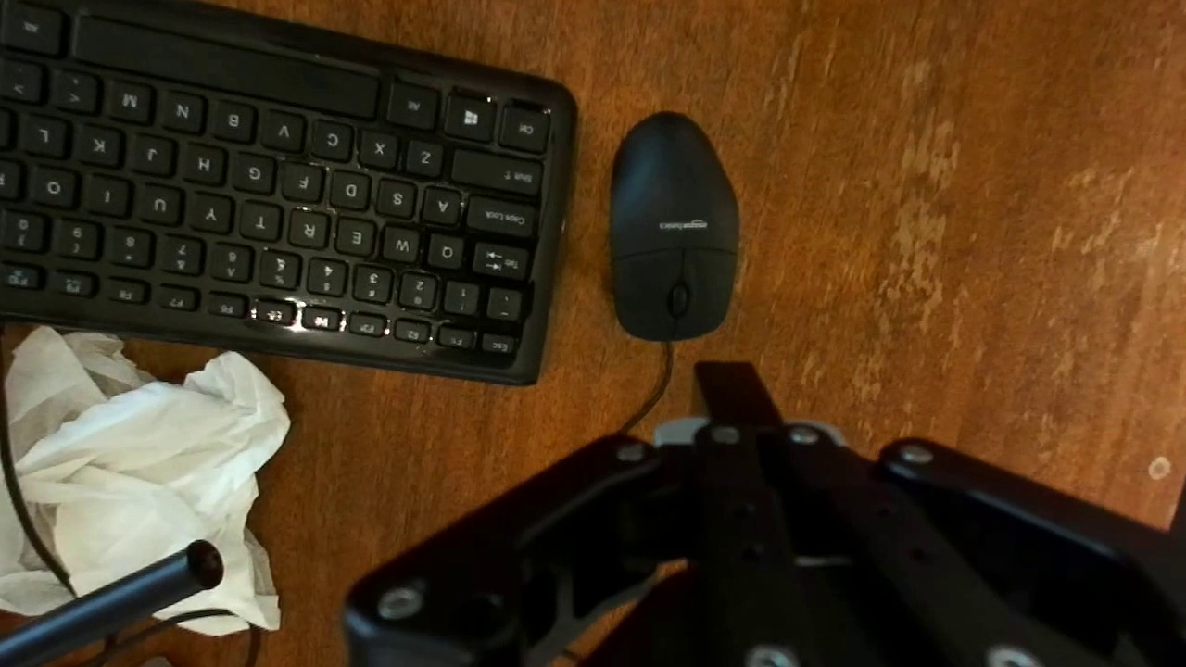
Input: Does the black computer mouse fit in 10 cm of space side to side?
A) No
B) Yes
Output: B
Input: How long is the black computer mouse from one end to the other?
A) 2.0 cm
B) 6.0 cm
C) 10.6 cm
D) 3.5 cm
Output: C
Input: Give the depth of the black keyboard relative to the camera.
A) 7.9 cm
B) 52.5 cm
C) 28.0 cm
D) 14.9 cm
Output: C
Input: So how far away from us is the black computer mouse in this picture?
A) 242.8 cm
B) 60.4 cm
C) 30.1 cm
D) 121.1 cm
Output: C
